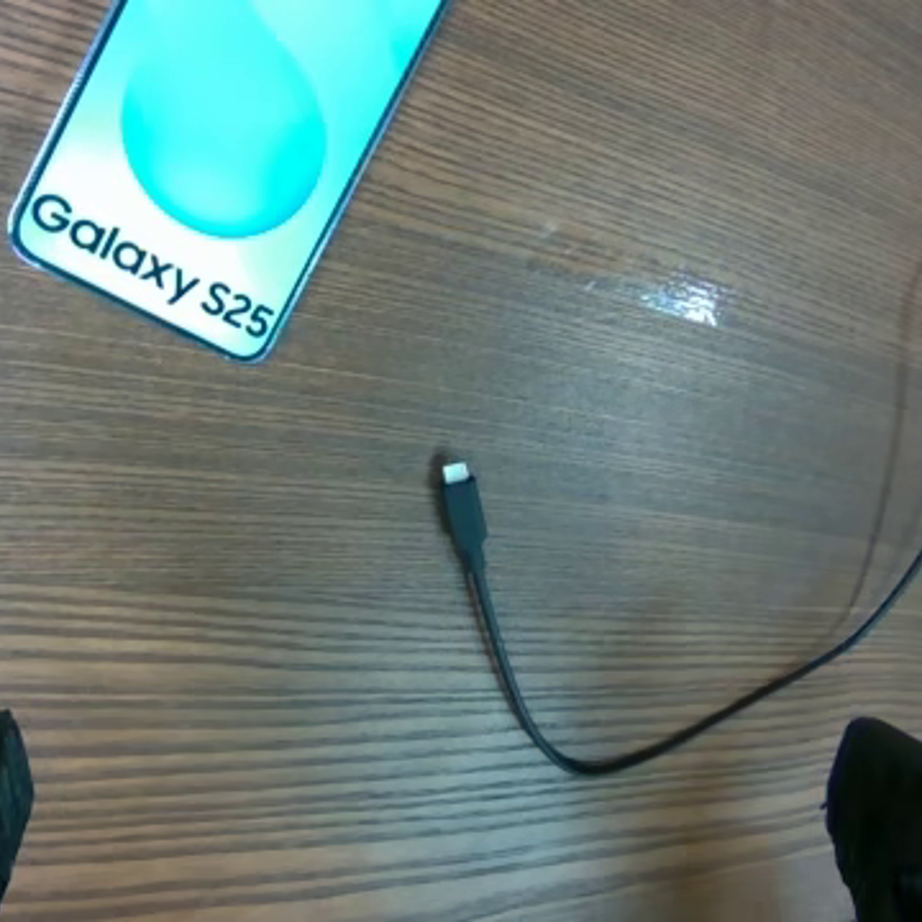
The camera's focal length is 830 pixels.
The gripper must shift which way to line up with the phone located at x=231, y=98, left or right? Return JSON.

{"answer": "left"}

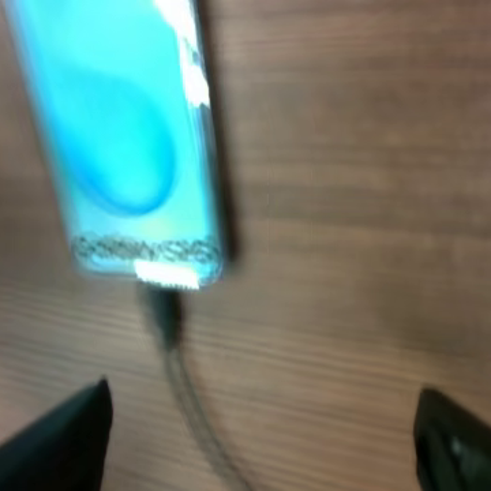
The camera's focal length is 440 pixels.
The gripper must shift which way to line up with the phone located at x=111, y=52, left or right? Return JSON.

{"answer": "left"}

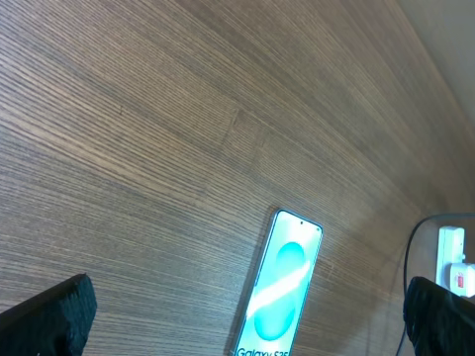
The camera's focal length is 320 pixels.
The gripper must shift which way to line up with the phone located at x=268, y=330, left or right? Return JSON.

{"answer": "right"}

